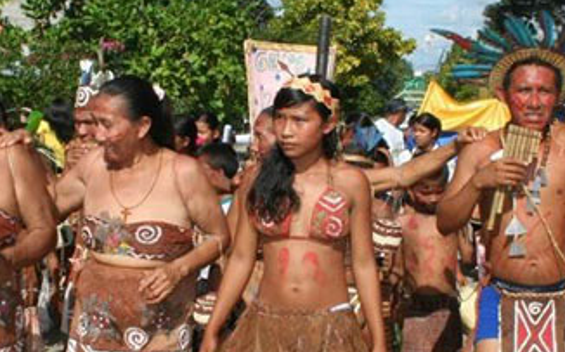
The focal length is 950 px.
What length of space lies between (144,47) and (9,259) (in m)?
6.30

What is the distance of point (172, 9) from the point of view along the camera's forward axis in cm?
1006

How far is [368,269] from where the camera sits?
368cm

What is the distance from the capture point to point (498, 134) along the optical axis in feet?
13.5

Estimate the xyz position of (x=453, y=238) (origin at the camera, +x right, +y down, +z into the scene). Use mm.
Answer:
(970, 355, 5355)

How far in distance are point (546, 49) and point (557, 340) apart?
1253 millimetres

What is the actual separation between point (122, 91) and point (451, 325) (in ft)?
7.85

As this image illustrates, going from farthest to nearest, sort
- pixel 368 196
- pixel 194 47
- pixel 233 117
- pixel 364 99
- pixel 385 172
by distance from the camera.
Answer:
1. pixel 364 99
2. pixel 233 117
3. pixel 194 47
4. pixel 385 172
5. pixel 368 196

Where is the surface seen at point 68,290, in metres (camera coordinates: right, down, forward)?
(-1.23, 0.66, 5.42)

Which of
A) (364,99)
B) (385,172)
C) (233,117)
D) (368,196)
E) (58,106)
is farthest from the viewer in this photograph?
(364,99)

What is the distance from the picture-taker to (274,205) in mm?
3657

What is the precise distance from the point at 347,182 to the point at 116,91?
1.01 metres

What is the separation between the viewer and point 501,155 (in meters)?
3.96

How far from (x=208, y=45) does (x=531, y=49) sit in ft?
20.0

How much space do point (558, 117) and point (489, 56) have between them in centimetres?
49

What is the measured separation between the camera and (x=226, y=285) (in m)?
3.81

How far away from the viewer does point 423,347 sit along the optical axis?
5.15m

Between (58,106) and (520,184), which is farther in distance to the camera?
(58,106)

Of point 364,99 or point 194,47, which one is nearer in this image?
point 194,47

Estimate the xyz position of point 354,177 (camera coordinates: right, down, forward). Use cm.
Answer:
(28, 1, 369)

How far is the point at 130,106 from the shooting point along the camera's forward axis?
3.88 meters

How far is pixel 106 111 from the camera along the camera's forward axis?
3845mm

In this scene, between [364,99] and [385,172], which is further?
[364,99]
